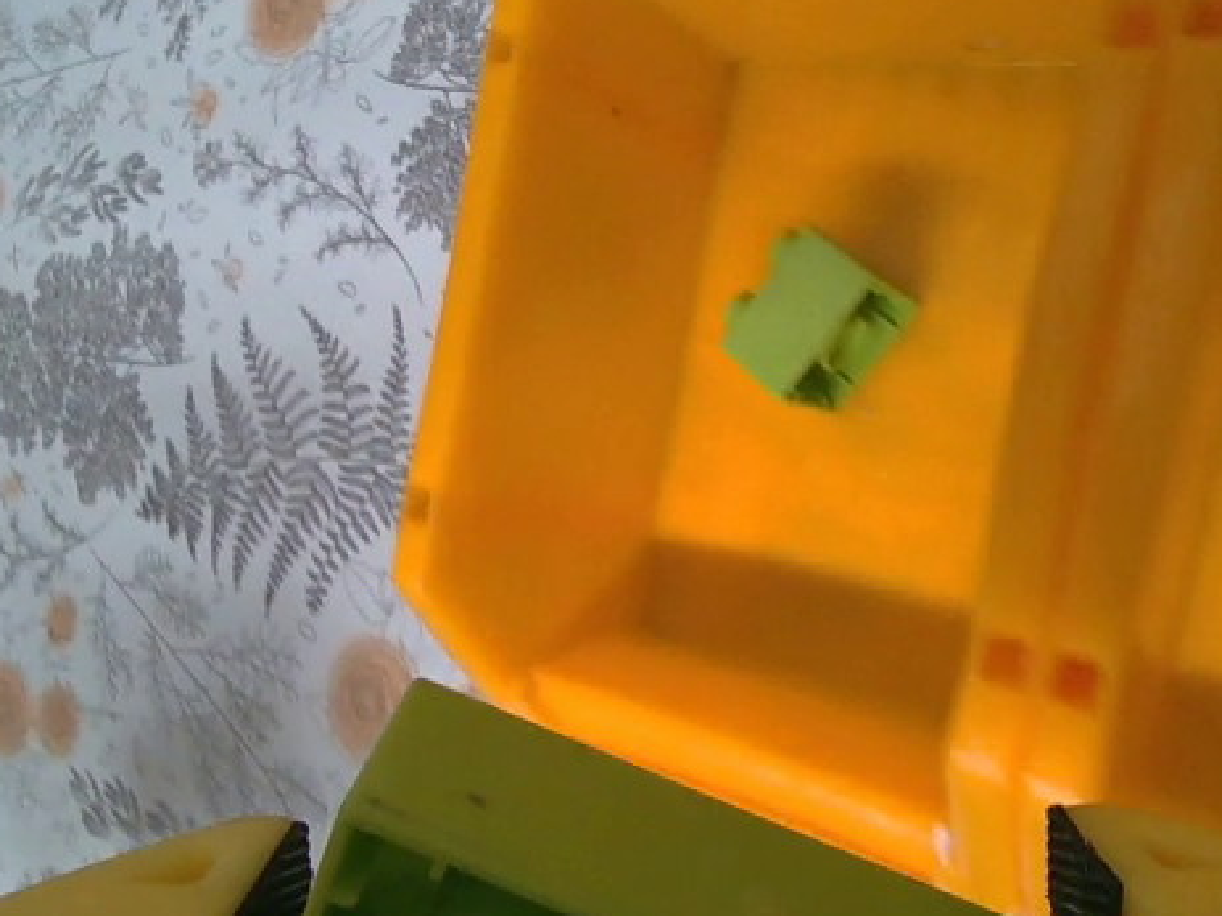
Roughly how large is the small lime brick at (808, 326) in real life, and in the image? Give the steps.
Real size ≈ 3.0 cm
Edges: (766, 385), (857, 262)
Apparent size = sqrt((857 - 766)^2 + (385 - 262)^2) = 153 px
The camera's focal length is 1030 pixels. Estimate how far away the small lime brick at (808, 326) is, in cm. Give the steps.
Depth = focal length * real size / apparent size = 1030 * 3.0 / 153 = 20.2 cm
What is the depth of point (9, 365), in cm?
43.5
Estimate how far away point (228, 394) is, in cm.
35.6
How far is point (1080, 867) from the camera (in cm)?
8.5
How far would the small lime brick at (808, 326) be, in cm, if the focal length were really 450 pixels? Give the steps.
Depth = focal length * real size / apparent size = 450 * 3.0 / 153 = 8.8 cm
